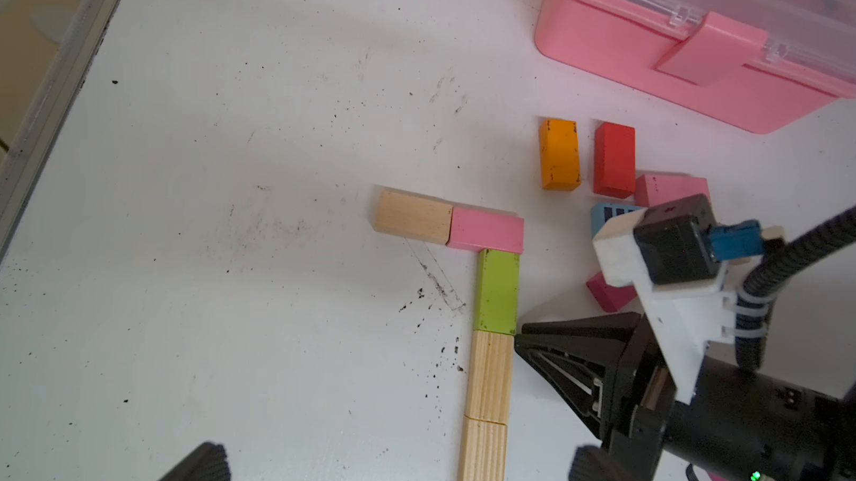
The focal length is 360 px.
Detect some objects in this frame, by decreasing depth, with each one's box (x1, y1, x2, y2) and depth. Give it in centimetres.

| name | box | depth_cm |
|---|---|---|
| orange wooden block | [539, 119, 581, 191] | 30.7 |
| red wooden block | [593, 122, 636, 198] | 30.5 |
| blue wooden block | [591, 202, 643, 238] | 29.7 |
| pink wooden block | [447, 206, 524, 253] | 28.1 |
| natural wood block | [374, 189, 453, 244] | 28.0 |
| green wooden block | [475, 249, 520, 335] | 27.0 |
| natural wood block | [465, 330, 514, 424] | 25.8 |

